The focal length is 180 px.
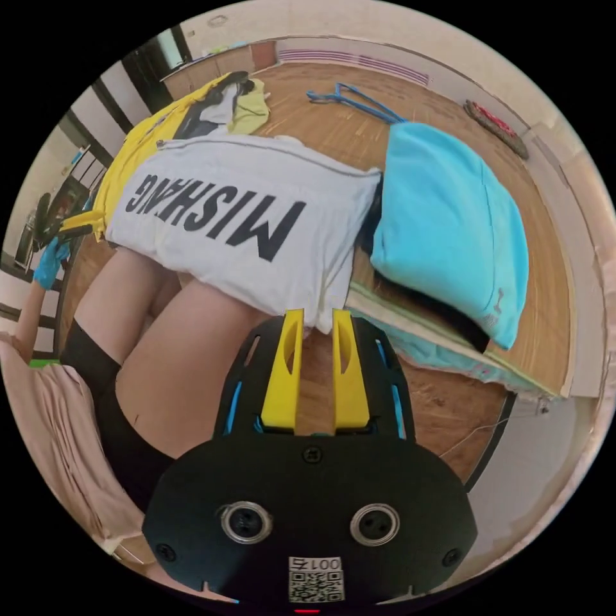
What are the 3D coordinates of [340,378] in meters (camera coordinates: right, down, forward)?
(0.014, 0.028, 0.073)

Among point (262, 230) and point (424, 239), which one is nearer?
point (424, 239)

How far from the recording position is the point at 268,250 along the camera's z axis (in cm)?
21.1

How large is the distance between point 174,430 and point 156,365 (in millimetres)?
84

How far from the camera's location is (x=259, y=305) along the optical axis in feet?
0.684

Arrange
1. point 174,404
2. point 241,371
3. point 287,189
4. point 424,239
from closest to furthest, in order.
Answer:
point 241,371, point 424,239, point 174,404, point 287,189

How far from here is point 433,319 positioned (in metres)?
0.228

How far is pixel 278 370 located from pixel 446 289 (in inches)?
6.28

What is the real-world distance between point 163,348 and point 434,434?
110.9 centimetres

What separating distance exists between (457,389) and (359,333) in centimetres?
100.8

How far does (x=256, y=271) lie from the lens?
0.206 metres

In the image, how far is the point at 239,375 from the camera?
7.4cm

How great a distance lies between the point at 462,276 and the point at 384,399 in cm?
13.8

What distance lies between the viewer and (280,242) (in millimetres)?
214

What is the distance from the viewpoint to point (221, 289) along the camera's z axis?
211mm

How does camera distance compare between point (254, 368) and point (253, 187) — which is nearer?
point (254, 368)

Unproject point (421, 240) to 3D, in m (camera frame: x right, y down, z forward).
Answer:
(0.090, -0.058, 0.119)

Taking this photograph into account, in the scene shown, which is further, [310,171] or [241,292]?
[310,171]

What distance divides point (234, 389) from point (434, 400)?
96.6cm

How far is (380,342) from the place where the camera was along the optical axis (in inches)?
3.49

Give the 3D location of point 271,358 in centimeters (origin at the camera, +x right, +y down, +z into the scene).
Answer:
(-1.7, 2.1, 8.2)

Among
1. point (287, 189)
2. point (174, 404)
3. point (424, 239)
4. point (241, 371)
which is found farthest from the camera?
point (287, 189)

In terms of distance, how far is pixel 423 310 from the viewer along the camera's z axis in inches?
8.99
